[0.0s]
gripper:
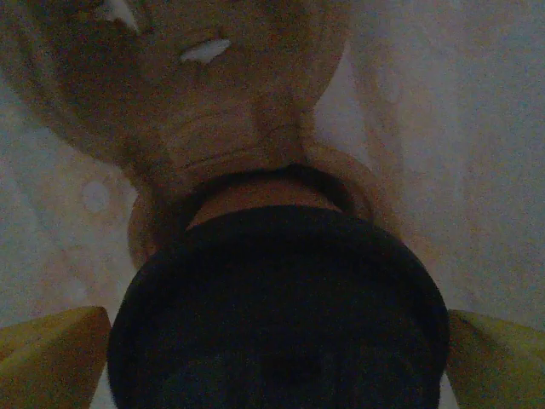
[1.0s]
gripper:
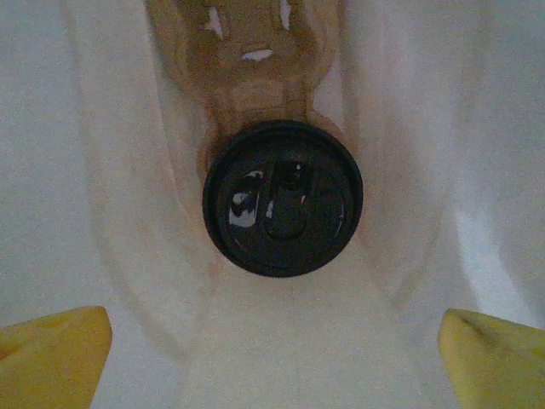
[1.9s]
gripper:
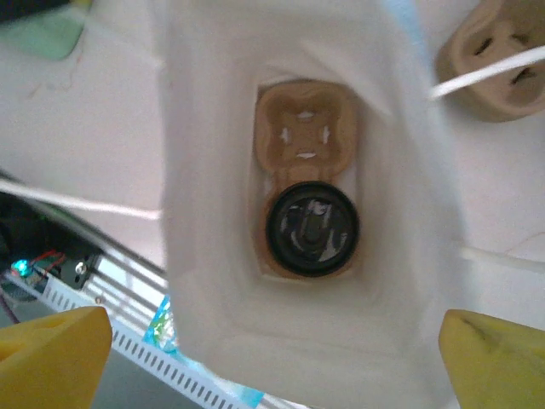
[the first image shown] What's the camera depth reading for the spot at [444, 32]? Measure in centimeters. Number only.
13.4

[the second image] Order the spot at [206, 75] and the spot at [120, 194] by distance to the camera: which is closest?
spot at [206, 75]

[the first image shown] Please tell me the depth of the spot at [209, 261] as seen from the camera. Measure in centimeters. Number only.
7.2

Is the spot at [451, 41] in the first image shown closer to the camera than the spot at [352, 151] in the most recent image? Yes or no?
Yes

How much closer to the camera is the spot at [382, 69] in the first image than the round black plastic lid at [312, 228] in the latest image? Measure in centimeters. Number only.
15.8

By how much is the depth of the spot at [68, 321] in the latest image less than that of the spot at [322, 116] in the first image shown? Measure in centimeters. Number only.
7.1

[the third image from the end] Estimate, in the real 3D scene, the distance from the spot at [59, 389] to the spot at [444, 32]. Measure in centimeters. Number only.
17.2

